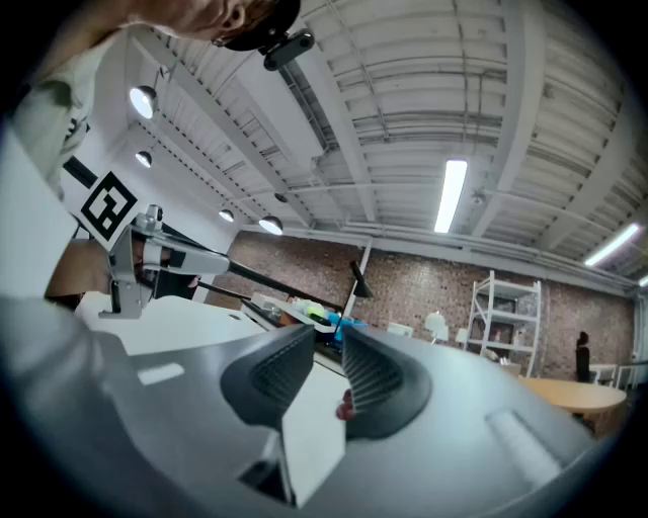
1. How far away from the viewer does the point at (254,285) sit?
4183 mm.
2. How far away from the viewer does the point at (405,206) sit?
2507 mm.
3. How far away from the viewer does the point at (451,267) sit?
2313 mm.
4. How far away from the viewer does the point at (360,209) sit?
3058 mm.
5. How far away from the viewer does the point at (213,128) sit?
2121 mm.
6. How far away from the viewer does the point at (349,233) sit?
3479 mm.
